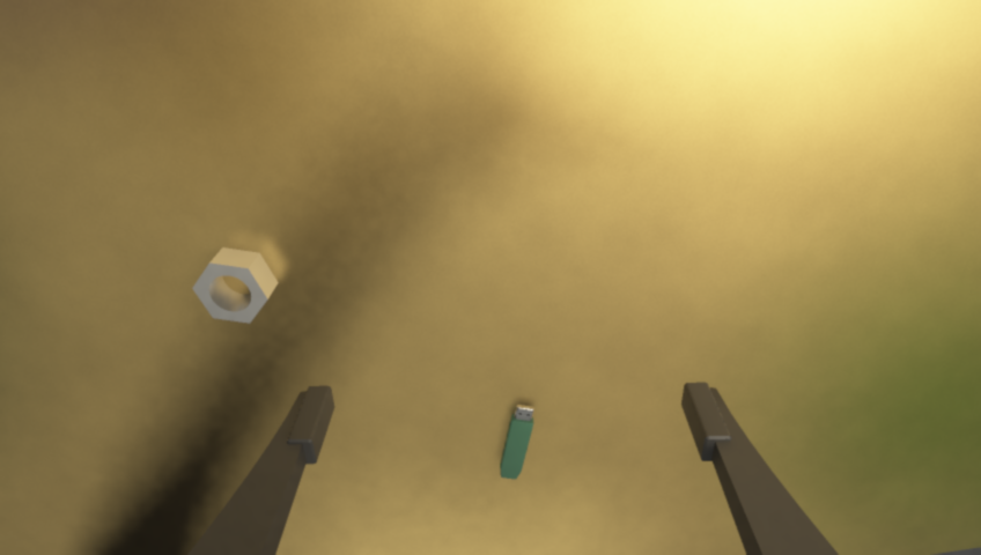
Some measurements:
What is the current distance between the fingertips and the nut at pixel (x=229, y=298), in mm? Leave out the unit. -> 145
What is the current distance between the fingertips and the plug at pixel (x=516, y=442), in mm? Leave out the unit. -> 133
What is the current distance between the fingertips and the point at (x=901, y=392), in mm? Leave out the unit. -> 213
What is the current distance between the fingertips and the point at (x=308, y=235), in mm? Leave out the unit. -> 122
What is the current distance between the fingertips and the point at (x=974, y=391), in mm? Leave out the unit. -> 239
